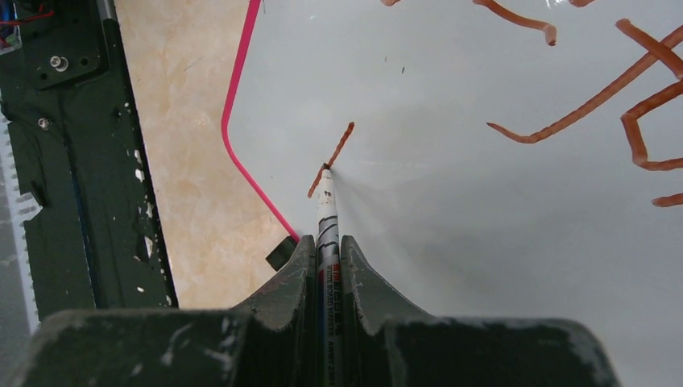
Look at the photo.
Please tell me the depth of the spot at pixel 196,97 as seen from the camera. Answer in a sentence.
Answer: I'd say 11.6 in.
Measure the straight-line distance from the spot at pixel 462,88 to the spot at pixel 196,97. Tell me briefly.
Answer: Somewhere around 9.6 in.
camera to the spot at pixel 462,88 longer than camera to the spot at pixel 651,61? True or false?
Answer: True.
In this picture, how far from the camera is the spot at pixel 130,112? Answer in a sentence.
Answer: Its depth is about 11.8 in.
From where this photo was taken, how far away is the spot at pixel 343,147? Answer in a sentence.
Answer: The spot at pixel 343,147 sits about 6.8 in away.
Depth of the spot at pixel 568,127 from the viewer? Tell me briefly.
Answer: 4.2 in.
